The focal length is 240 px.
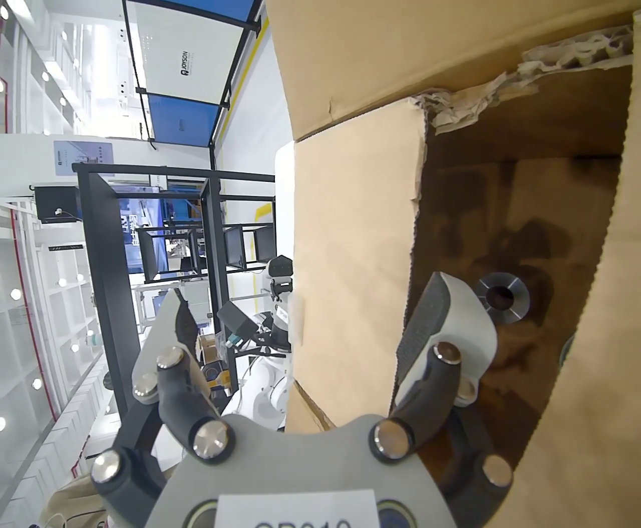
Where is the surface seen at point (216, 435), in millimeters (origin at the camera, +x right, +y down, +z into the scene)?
(-23, 43, 57)

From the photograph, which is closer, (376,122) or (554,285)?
(376,122)

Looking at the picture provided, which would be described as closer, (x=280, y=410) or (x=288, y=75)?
(x=288, y=75)

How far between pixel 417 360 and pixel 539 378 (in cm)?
21.0

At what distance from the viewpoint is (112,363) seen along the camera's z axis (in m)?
0.628

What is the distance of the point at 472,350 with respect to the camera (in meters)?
0.070

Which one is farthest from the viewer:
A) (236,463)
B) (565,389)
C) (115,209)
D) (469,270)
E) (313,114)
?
(115,209)

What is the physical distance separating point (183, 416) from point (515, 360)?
0.263 m

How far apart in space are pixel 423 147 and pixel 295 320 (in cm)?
18.2

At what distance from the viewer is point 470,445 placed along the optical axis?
0.217 ft

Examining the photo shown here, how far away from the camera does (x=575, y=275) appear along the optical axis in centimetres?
16.6

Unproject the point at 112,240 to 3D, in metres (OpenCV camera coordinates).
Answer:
(-0.630, -0.056, 0.745)

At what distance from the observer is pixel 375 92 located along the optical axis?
116mm

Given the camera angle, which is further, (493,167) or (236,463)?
(493,167)

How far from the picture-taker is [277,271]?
438 mm

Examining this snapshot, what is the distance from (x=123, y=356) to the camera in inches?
27.36

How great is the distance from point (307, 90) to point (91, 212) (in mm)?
714

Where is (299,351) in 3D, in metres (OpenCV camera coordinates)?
(-0.013, 0.091, 0.236)

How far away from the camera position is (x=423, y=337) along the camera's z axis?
75 mm

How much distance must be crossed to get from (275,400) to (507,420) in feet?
1.120

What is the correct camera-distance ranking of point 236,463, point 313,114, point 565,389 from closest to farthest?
point 236,463, point 565,389, point 313,114

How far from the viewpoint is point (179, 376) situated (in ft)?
0.230

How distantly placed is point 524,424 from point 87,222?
893 millimetres
